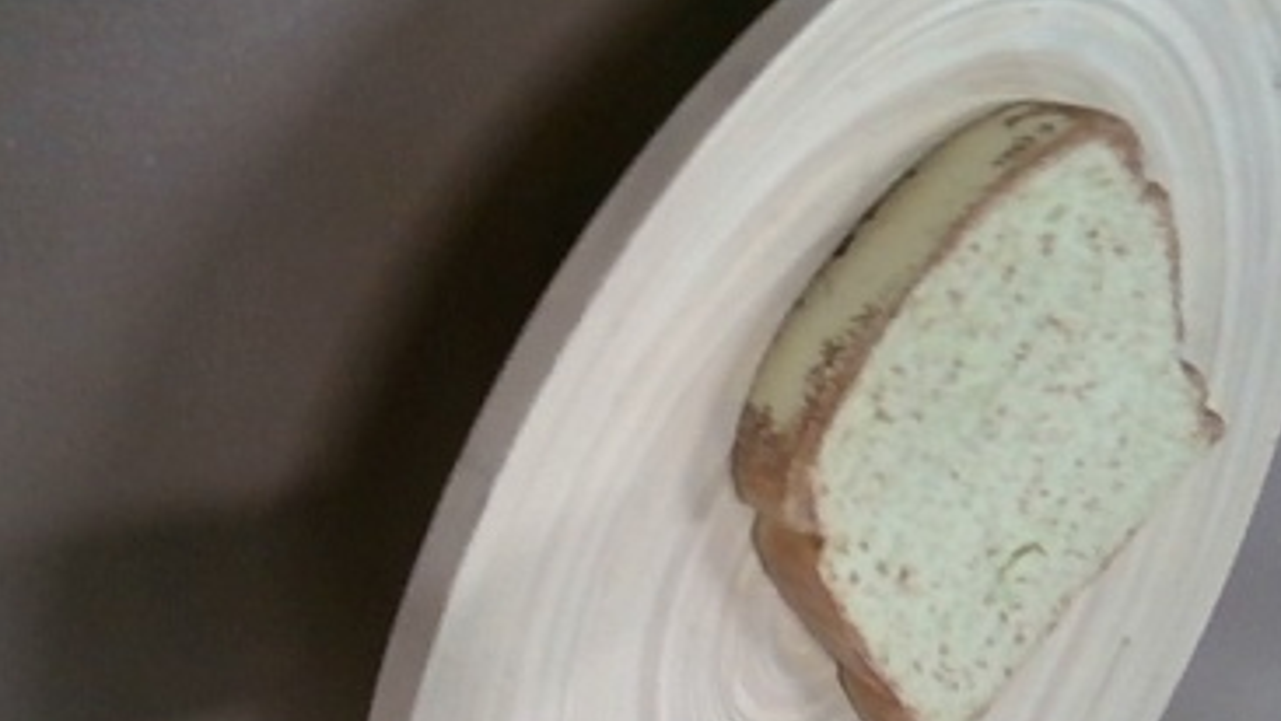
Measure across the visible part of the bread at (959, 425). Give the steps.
Physical size ≈ 11.2 cm
Endpoints: (798, 617), (1156, 191)
Apparent size = √((1156 − 798)² + (617 − 191)²) = 556 px
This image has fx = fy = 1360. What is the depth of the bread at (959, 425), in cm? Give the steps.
Distance = focal length × physical size ÷ apparent size = 1360 × 11.2 ÷ 556 = 27.4 cm
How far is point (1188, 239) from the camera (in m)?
0.32
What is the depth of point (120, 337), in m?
0.18
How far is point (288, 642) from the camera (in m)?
0.23
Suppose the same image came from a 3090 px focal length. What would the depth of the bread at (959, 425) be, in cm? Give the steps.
Distance = focal length × physical size ÷ apparent size = 3090 × 11.2 ÷ 556 = 62.2 cm
